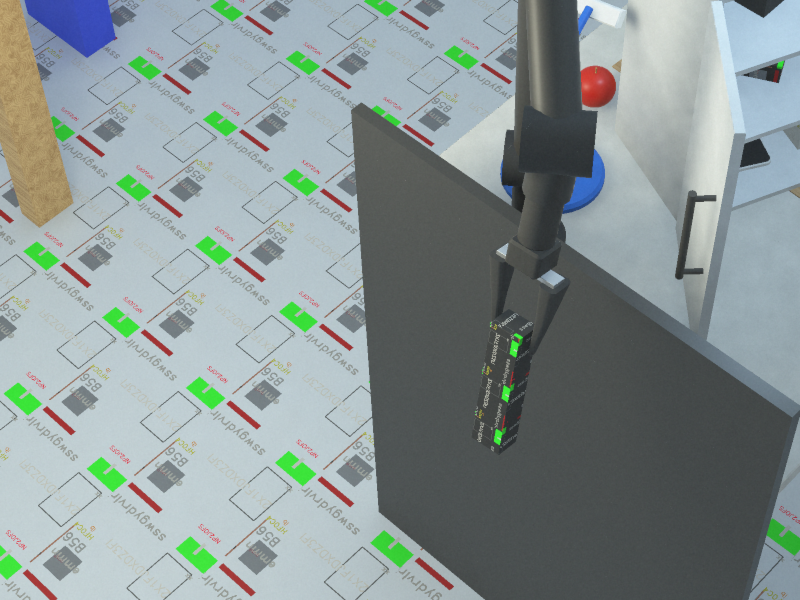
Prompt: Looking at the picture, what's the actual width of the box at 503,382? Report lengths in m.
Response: Around 0.06 meters

